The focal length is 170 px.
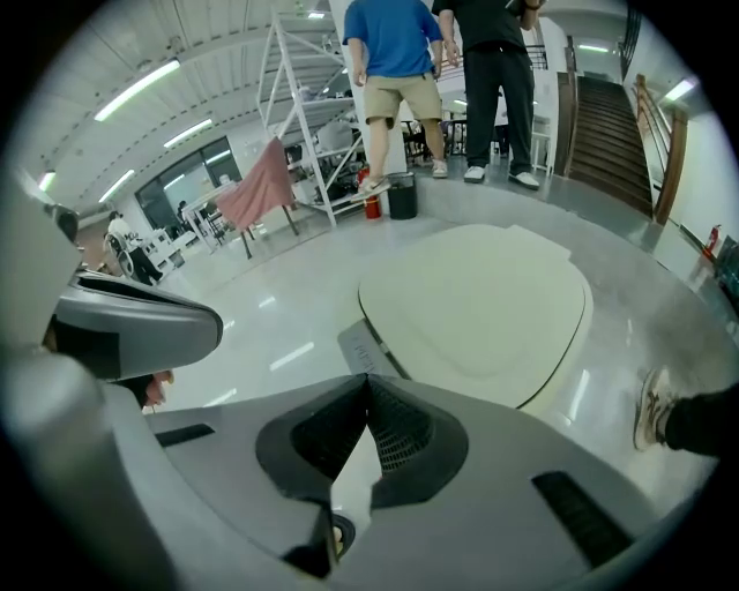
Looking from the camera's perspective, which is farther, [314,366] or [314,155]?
[314,155]

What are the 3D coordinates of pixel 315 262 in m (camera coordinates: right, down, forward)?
(-0.331, -0.186, 1.035)

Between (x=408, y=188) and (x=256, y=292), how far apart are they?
121.2 cm

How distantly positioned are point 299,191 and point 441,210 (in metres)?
1.663

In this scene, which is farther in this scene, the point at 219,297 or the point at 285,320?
the point at 219,297

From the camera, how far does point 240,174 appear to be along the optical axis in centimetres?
372.6

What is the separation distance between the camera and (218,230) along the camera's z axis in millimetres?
2360

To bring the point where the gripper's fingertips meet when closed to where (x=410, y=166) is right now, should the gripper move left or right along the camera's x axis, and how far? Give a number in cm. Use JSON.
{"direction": "right", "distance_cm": 45.8}

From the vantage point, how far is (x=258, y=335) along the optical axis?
2.225ft

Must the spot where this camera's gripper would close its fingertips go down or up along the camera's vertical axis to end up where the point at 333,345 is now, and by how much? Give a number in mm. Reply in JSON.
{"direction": "down", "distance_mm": 132}

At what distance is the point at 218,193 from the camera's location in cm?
166.7

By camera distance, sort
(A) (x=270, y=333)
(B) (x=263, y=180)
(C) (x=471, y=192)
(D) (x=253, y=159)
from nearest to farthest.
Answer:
1. (A) (x=270, y=333)
2. (C) (x=471, y=192)
3. (B) (x=263, y=180)
4. (D) (x=253, y=159)

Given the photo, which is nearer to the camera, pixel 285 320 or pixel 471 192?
pixel 285 320

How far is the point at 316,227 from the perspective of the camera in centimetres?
150.3

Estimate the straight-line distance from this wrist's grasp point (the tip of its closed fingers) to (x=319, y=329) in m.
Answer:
0.582

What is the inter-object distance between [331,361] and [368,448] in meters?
0.280

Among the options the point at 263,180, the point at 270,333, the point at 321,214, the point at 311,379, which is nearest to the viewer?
the point at 311,379

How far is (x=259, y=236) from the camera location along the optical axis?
1.786 m

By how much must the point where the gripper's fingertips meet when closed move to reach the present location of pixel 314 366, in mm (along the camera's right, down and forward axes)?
(-176, 192, 432)

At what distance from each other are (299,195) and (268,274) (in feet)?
4.596

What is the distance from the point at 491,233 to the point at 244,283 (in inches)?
52.03

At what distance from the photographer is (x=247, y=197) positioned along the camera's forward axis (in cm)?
111.6

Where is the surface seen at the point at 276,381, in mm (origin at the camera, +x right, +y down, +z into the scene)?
(-314, 300, 510)

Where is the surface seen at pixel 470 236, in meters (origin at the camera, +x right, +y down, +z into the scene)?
(0.142, -0.080, 0.220)

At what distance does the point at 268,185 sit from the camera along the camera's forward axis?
44.86 inches

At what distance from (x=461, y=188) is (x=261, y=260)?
1.518m

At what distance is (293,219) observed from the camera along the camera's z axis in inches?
75.39
